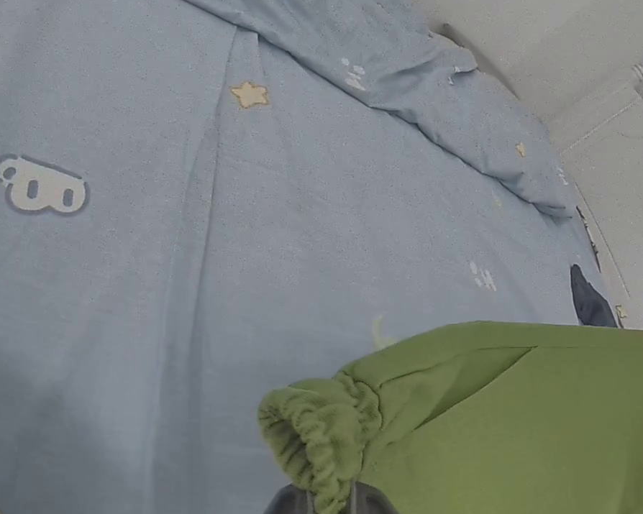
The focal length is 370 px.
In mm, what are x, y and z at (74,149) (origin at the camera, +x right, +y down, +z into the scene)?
(-140, -63, 187)

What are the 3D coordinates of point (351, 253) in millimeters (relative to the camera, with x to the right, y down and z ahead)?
(22, -3, 280)

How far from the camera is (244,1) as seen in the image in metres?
0.360

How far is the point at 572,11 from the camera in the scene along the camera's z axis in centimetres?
123.2

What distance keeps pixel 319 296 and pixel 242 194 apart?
0.085 meters

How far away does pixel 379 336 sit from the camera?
253 mm

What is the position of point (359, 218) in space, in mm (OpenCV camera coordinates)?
(31, -32, 307)

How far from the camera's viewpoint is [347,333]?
0.237 metres

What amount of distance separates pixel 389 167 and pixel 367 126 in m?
0.060

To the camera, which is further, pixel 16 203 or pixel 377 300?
pixel 377 300

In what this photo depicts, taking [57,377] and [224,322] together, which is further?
[224,322]

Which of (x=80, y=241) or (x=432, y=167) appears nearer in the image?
(x=80, y=241)

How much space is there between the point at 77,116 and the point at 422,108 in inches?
16.42

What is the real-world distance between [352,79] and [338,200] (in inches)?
7.99

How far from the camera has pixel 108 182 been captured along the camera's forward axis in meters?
0.191

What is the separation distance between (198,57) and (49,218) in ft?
0.667

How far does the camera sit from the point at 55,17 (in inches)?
8.81

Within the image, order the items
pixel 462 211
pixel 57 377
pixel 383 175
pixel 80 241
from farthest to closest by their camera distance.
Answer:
pixel 462 211 > pixel 383 175 > pixel 80 241 > pixel 57 377

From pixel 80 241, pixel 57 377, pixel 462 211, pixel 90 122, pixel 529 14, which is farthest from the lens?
pixel 529 14

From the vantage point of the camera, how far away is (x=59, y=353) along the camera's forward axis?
0.136m

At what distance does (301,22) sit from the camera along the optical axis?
391 millimetres

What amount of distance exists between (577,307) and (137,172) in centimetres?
67.7

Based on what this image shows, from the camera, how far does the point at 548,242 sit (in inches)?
25.31
